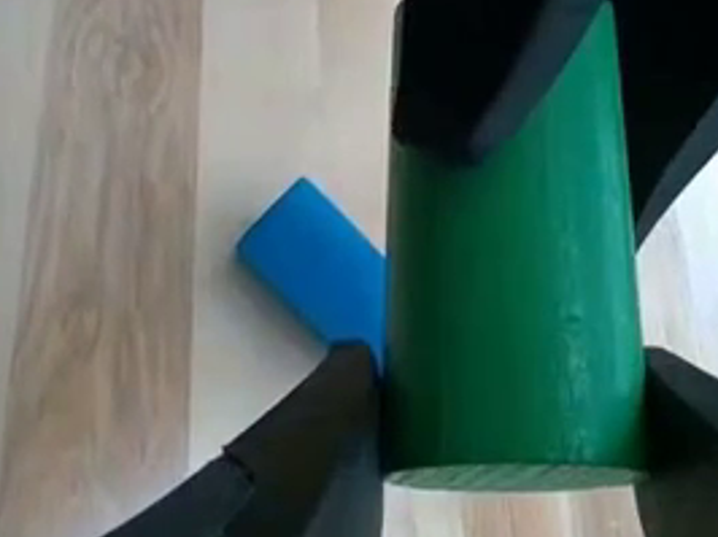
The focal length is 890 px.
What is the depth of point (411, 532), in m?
0.26
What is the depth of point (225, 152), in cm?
27.6
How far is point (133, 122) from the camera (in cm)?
26.3
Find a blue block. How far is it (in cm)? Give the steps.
Location: (309, 252)
Opposite edges: (297, 315), (368, 244)
Size in pixels = sqrt((368 - 297)^2 + (315 - 244)^2) = 100 px
Physical size ≈ 2.9 cm
Distance = focal length * physical size / size in pixels = 890 * 2.9 / 100 = 25.8 cm
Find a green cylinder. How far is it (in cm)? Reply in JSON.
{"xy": [511, 414], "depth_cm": 8.6}
